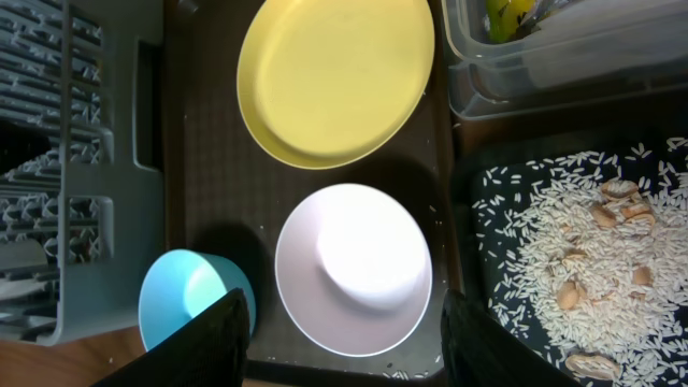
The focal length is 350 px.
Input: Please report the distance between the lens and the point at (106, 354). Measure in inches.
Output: 16.8 in
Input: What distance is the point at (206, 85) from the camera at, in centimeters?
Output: 37.8 cm
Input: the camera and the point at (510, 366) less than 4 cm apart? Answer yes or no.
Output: No
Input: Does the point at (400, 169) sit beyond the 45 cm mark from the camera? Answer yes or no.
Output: No
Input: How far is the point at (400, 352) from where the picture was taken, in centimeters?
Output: 27.1 cm
